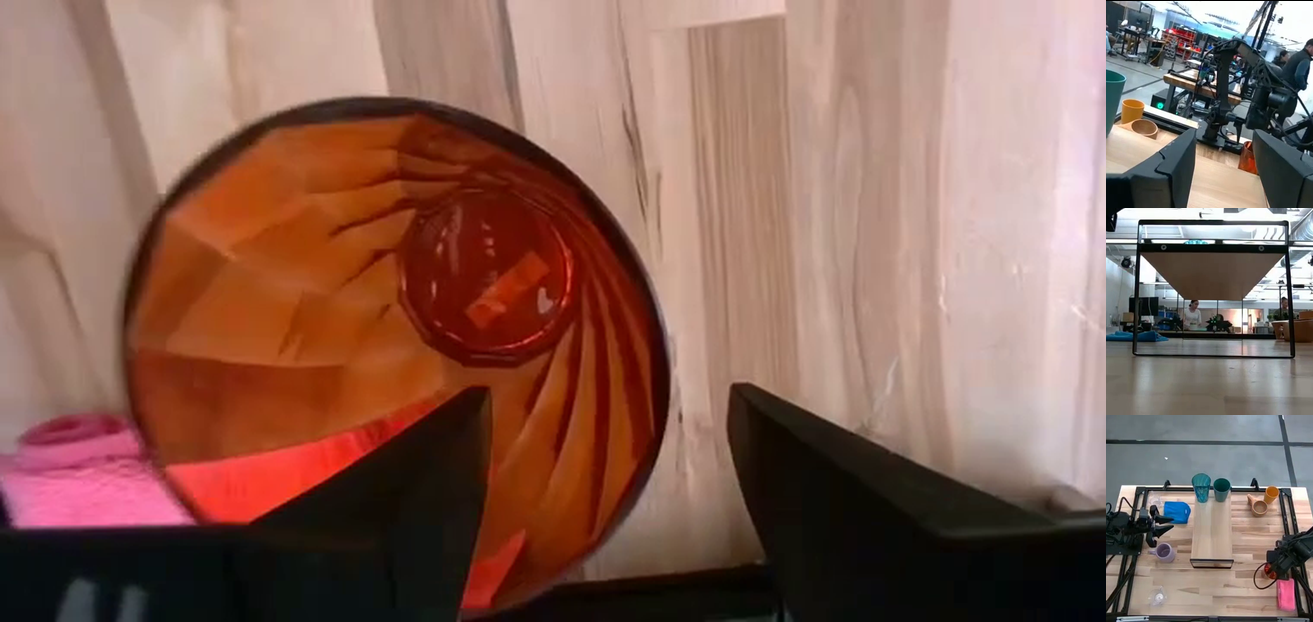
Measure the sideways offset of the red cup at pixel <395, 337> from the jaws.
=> left by 71 mm
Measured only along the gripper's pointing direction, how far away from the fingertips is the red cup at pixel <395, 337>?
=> 89 mm
